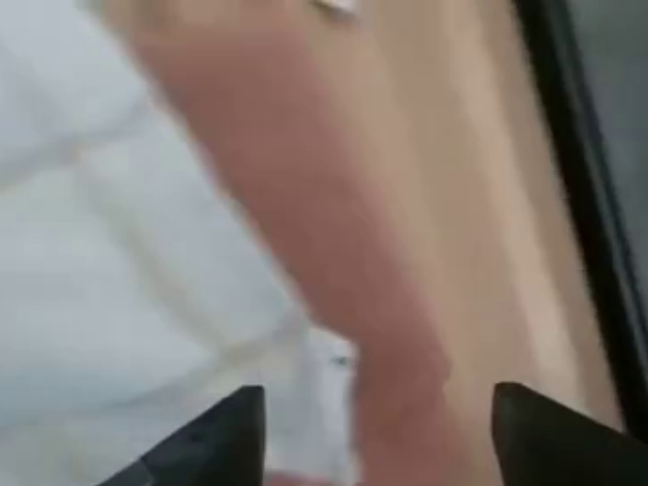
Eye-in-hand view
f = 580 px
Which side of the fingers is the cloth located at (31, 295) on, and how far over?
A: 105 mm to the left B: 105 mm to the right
A

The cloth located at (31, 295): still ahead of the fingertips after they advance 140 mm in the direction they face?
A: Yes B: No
B

